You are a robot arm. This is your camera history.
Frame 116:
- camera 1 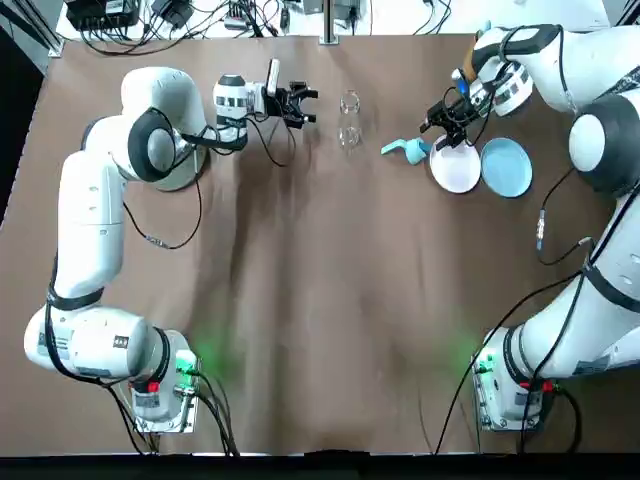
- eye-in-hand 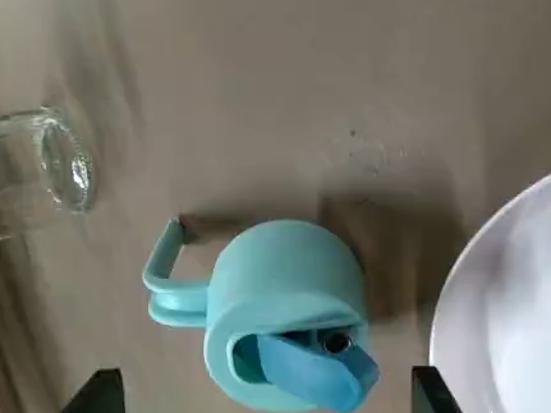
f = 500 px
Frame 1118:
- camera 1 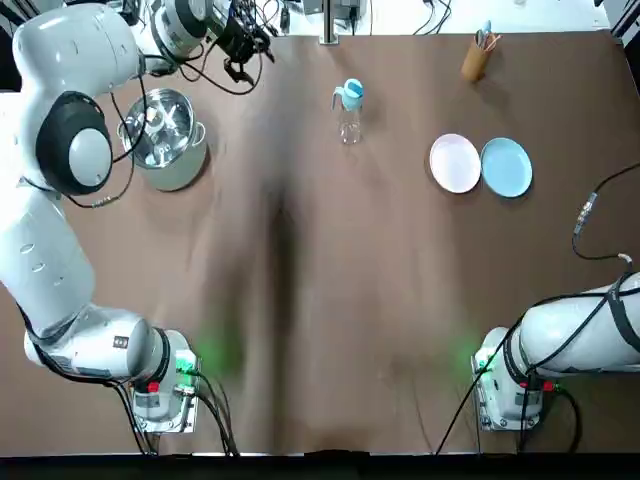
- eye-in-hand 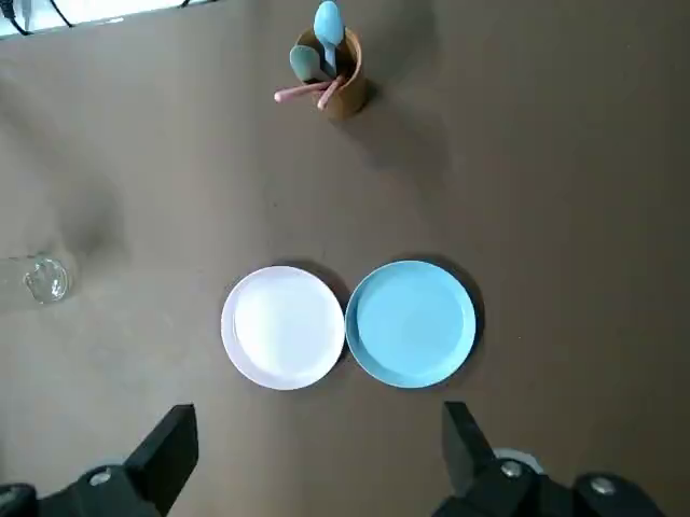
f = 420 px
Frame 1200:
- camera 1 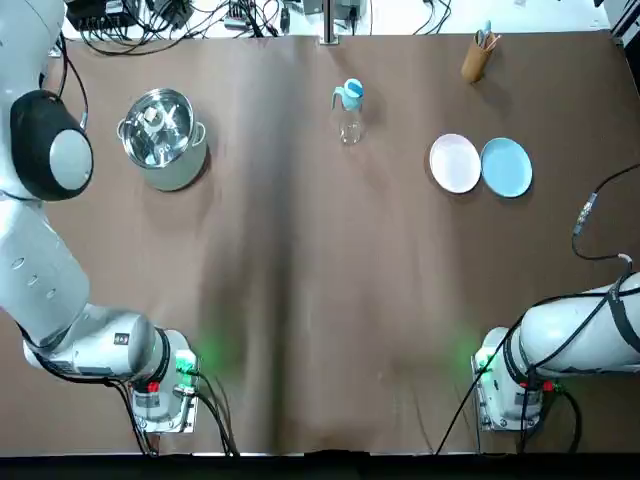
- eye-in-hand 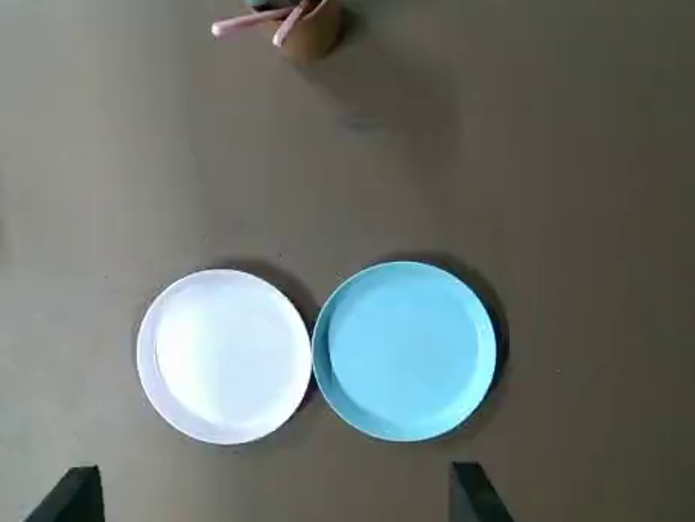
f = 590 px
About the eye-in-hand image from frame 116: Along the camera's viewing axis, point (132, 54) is 28 cm out.
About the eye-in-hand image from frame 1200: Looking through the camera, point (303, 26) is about 49 cm away.
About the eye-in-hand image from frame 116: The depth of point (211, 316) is 18 cm.
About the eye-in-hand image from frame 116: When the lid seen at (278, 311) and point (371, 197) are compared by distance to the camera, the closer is the lid seen at (278, 311).
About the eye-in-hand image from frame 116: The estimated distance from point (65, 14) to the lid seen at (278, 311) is 25 cm.
